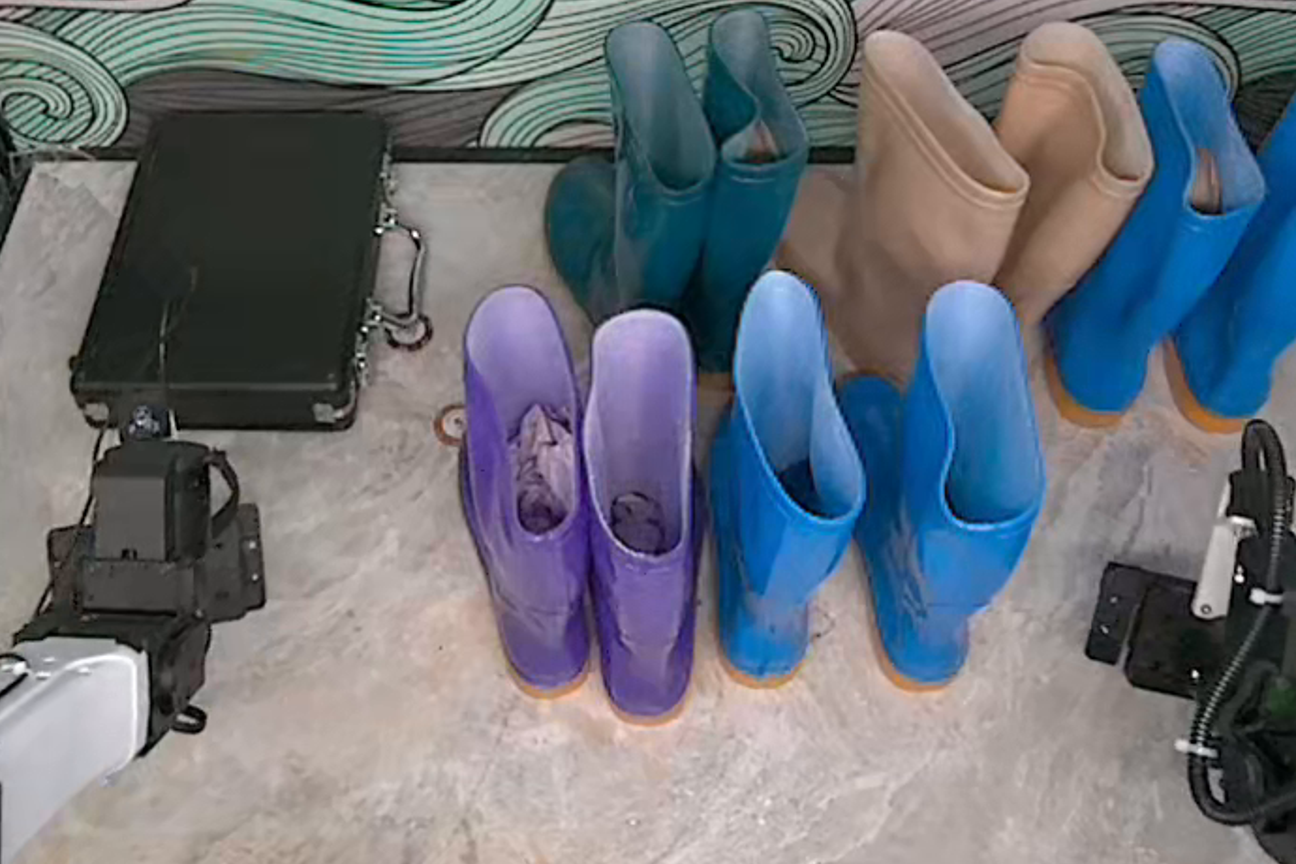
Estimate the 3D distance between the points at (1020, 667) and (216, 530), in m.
0.540
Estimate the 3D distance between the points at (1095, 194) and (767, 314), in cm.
23.5
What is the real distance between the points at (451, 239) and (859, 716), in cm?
51.8
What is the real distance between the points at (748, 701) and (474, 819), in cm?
19.5
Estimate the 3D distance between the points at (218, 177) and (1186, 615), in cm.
80.1
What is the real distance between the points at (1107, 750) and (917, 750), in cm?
12.3
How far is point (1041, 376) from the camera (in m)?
1.071
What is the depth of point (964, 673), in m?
0.915
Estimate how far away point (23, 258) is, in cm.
116.6
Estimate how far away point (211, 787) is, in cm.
88.2
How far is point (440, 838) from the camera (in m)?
0.858
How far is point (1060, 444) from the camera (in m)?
1.042
